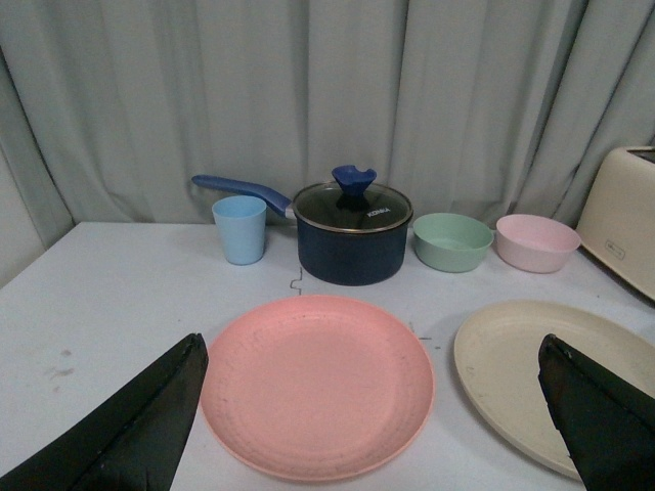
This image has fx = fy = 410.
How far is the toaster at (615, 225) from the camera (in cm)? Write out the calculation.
Physical size ≈ 18.5 cm
Opposite edges: (615, 149), (615, 272)
Apparent size = 272 − 149 = 123 px
Distance from the camera = focal length × physical size ÷ apparent size = 410 × 18.5 ÷ 123 = 61.7 cm
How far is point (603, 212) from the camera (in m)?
0.624
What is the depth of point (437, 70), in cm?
55.9
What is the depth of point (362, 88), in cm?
57.4
